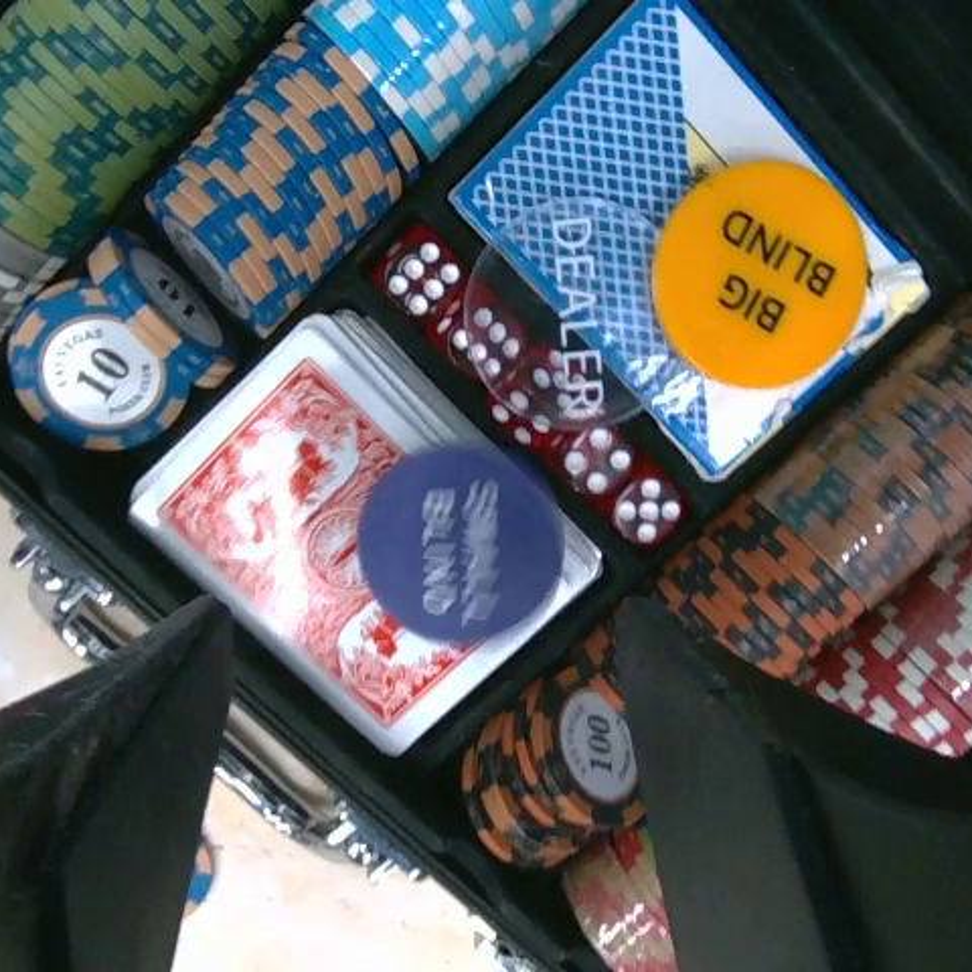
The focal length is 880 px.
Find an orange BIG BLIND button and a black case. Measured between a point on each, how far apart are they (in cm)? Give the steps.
Orange BIG BLIND button: at (760, 274), depth: about 18.8 cm
Black case: at (956, 140), depth: about 17.7 cm
Offset in the image plane: about 4.4 cm
Depth offset = 18.8 - 17.7 = 1.1 cm
Total distance = sqrt(offset in the image plane^2 + depth offset^2) = sqrt(4.4^2 + 1.1^2) = 4.5 cm
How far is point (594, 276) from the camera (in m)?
0.19
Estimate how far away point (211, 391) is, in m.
0.21
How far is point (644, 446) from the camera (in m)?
0.21
